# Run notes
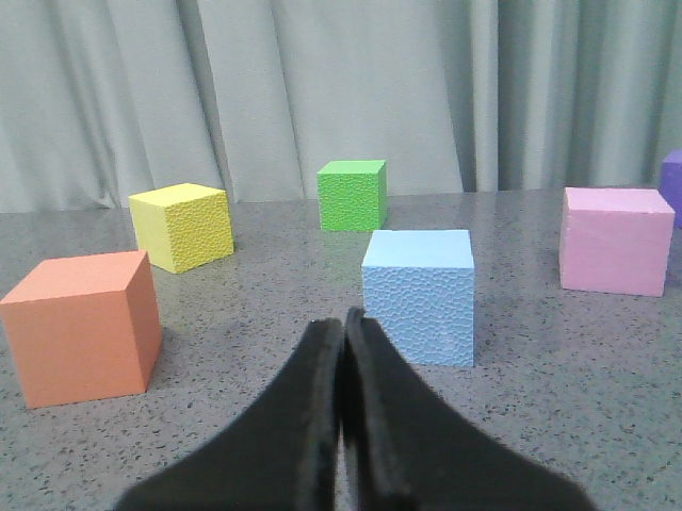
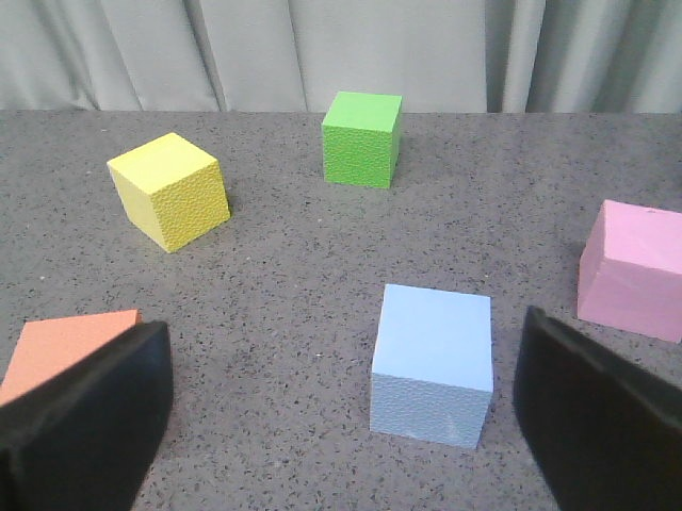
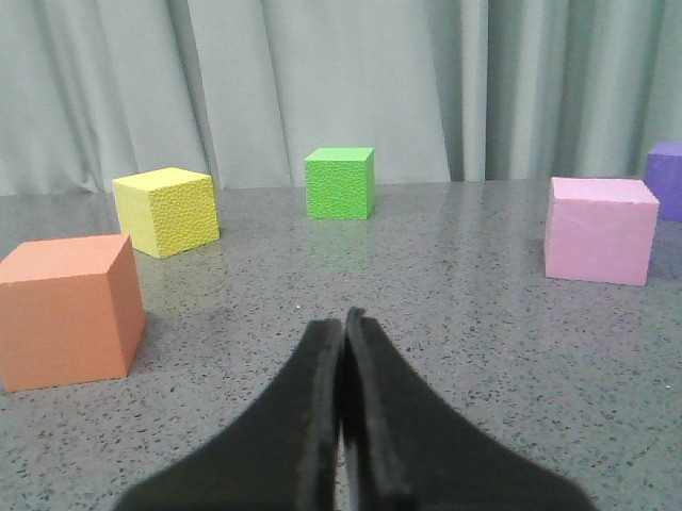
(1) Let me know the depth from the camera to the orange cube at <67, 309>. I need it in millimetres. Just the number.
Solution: 263
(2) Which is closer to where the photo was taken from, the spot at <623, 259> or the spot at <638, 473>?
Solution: spot at <638, 473>
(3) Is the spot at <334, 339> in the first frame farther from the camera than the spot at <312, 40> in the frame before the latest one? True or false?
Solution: false
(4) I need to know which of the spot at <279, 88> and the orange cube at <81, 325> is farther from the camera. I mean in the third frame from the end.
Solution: spot at <279, 88>
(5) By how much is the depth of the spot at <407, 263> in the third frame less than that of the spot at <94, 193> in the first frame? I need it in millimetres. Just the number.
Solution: 253
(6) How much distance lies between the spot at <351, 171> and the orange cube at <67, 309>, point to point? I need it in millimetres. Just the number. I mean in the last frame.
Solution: 295
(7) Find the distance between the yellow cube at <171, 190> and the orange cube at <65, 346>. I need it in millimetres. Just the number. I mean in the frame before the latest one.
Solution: 146
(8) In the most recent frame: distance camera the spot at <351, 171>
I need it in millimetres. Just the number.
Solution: 501
